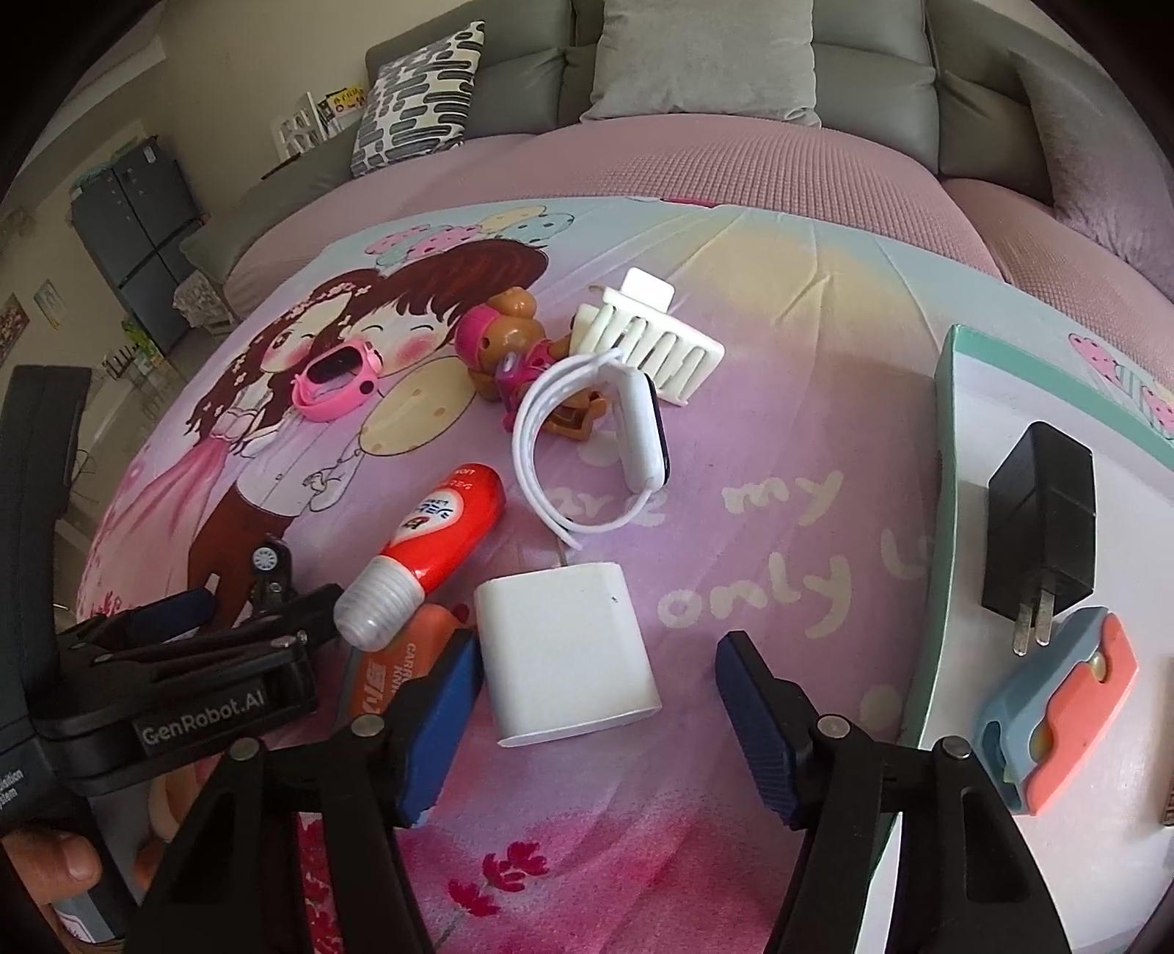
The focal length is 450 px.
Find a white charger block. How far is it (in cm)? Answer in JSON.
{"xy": [564, 654], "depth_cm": 10.3}
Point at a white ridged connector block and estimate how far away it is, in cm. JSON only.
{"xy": [633, 319], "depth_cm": 14.2}
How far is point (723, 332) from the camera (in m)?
0.188
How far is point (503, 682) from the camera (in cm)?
10.0
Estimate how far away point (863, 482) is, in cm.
13.9
